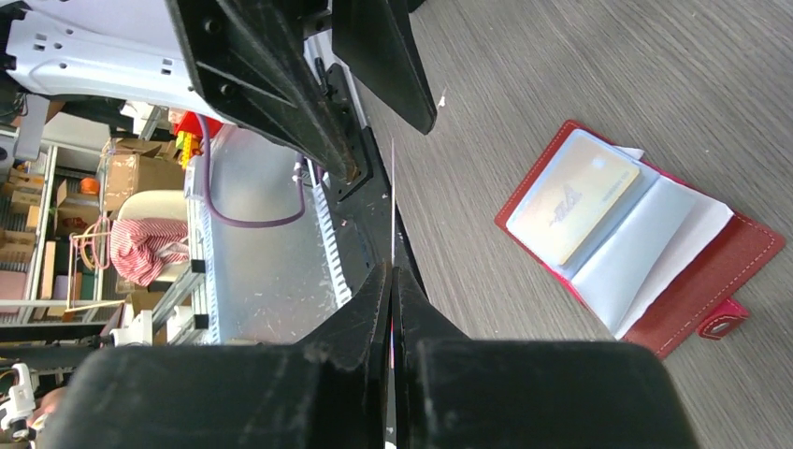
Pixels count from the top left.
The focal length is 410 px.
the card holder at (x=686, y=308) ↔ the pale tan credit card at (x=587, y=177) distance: 10.7 centimeters.
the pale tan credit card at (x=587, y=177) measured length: 9.2 centimeters.
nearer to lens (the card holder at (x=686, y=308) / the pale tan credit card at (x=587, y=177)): The card holder.
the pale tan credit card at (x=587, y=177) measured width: 5.8 centimeters.
